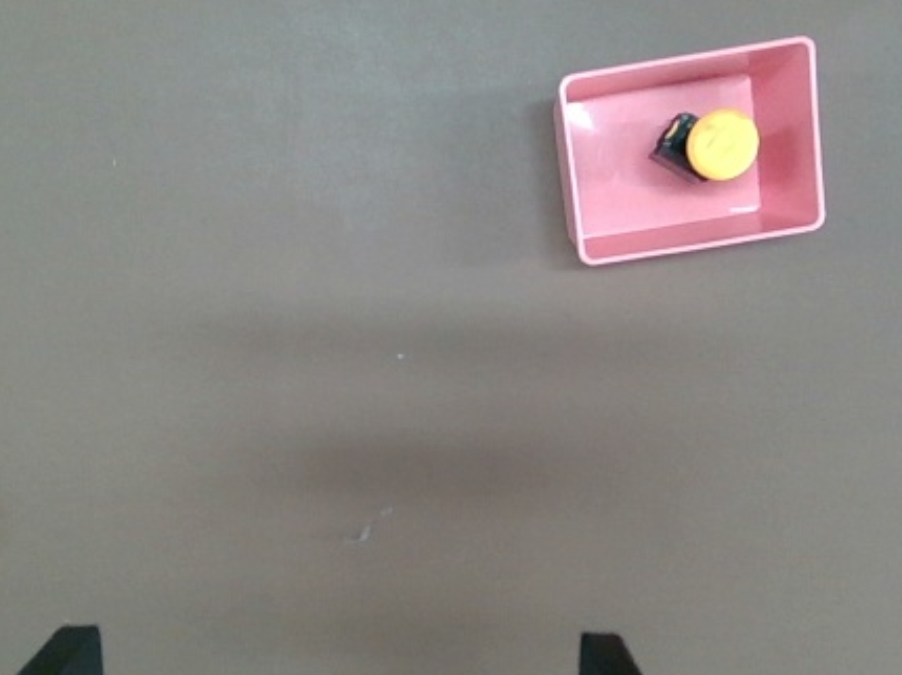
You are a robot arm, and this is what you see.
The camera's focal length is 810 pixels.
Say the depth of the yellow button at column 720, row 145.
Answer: 451 millimetres
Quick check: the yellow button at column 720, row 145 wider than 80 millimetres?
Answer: nope
